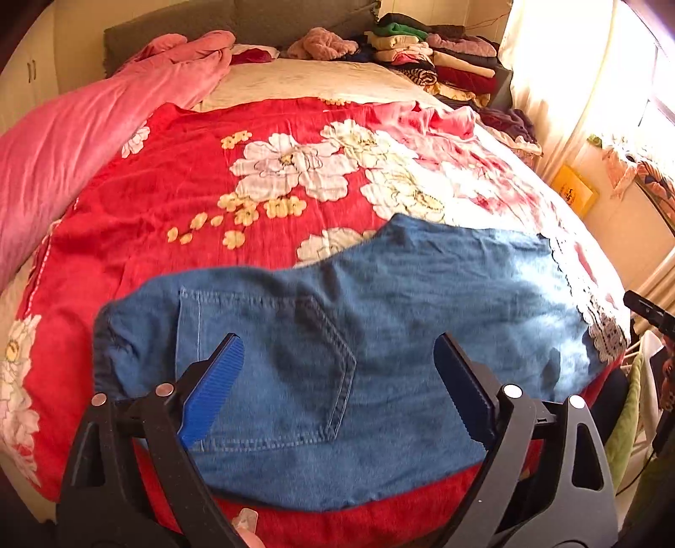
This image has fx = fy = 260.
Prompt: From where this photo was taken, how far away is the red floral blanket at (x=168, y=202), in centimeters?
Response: 25.8 cm.

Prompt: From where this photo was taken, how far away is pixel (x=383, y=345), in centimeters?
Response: 18.1 cm.

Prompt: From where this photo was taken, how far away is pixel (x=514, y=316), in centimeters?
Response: 20.2 cm.

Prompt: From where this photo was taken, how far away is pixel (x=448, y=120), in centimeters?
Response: 47.8 cm.

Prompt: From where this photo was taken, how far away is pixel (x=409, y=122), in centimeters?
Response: 46.8 cm.

